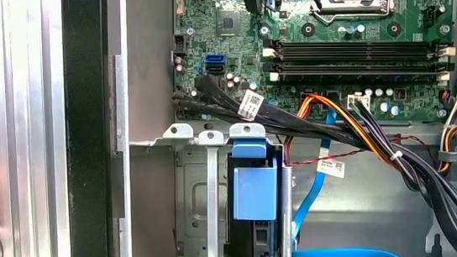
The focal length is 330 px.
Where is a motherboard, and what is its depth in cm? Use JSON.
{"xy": [348, 33], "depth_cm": 28.8}
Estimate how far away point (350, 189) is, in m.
0.319
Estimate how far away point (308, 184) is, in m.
0.319
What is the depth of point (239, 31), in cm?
29.4
